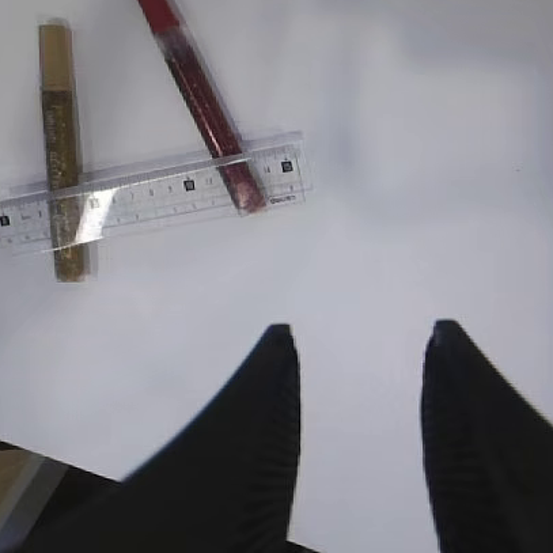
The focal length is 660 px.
- left/right shift for the red pen: left 8 cm
- gripper advance to level with the red pen: 22 cm
